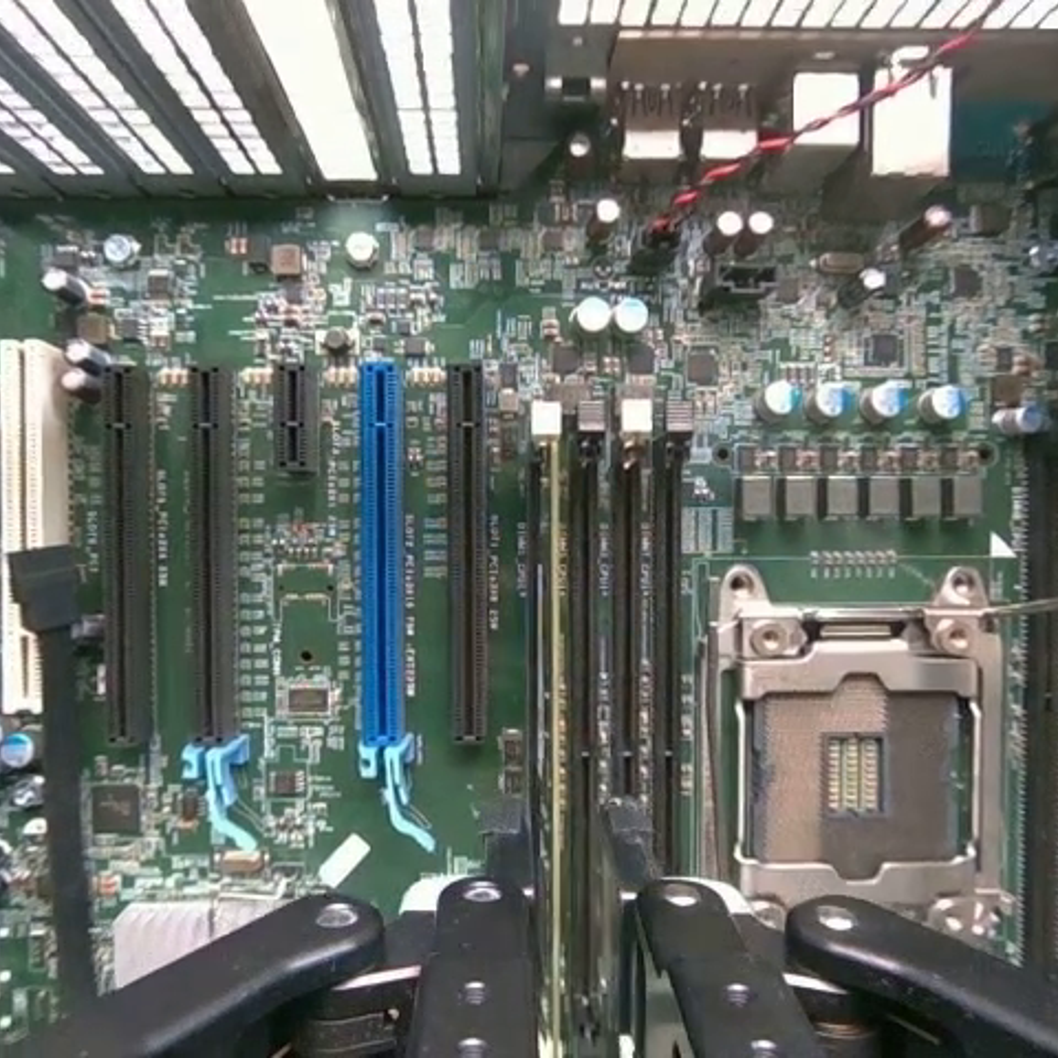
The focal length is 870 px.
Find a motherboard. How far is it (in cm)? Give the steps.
Location: (552, 505)
Edges: (549, 183), (581, 1015)
Size in pixels = √((581 - 549)² + (1015 - 183)²) = 833 px
Actual size ≈ 20.4 cm
Distance = focal length × actual size / size in pixels = 870 × 20.4 / 833 = 21.3 cm
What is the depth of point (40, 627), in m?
0.189
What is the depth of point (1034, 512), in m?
0.216
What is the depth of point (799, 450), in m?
0.215
